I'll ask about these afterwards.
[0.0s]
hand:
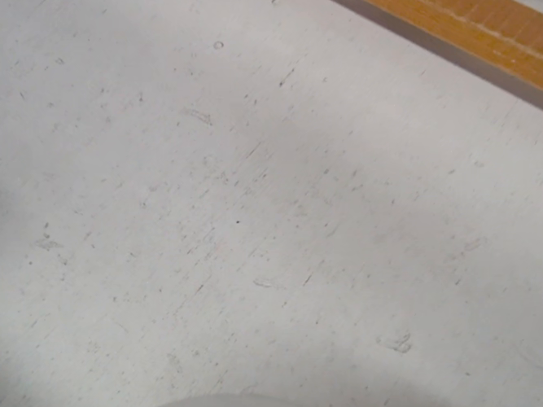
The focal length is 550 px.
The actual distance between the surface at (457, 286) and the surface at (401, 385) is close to three centimetres.
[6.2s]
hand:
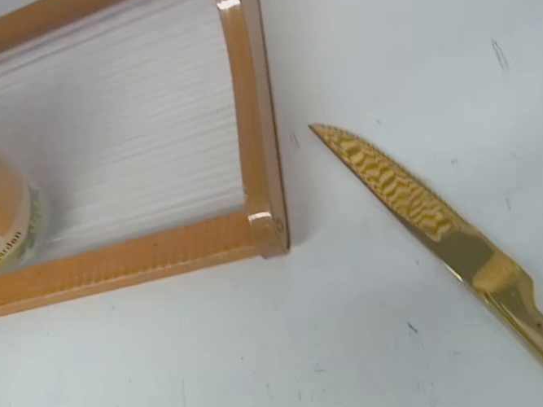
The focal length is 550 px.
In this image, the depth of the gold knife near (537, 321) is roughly twenty-three centimetres.
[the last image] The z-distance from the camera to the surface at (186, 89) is thirty centimetres.
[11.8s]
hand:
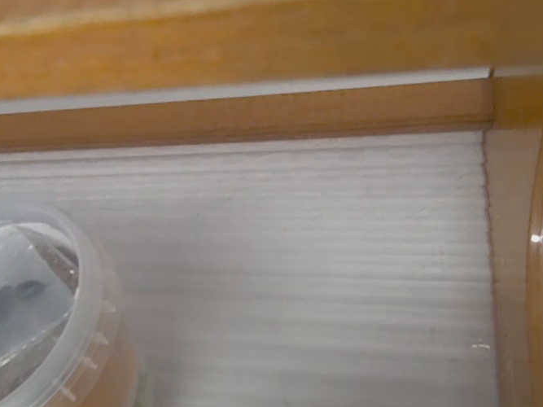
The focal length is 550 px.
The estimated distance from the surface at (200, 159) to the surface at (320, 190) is six centimetres.
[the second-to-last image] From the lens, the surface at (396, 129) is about twenty-seven centimetres away.
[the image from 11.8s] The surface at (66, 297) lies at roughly fourteen centimetres from the camera.
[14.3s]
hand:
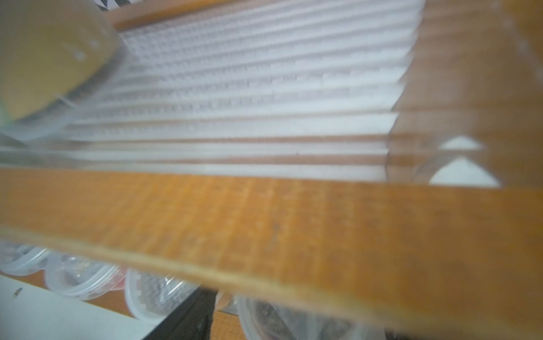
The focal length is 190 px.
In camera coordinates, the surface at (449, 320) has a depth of three centimetres.
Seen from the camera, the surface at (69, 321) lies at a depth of nineteen centimetres.
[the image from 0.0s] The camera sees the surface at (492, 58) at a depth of nineteen centimetres.
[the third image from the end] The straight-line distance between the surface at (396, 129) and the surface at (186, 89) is eleven centimetres.
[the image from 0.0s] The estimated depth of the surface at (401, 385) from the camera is fifteen centimetres.
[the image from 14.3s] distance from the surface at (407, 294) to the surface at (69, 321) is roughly thirty-one centimetres
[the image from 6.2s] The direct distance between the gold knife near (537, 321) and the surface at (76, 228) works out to twenty-one centimetres.
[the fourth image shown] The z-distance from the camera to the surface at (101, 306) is seventeen centimetres.
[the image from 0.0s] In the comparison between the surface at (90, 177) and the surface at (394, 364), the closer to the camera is the surface at (394, 364).
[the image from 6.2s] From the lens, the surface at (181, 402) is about twenty-four centimetres away.
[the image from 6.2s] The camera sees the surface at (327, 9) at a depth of thirty-one centimetres.
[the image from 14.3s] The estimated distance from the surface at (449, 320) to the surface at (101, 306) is twenty-five centimetres.
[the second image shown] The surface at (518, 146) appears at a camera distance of twenty-six centimetres.
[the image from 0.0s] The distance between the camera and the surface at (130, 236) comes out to seventeen centimetres.
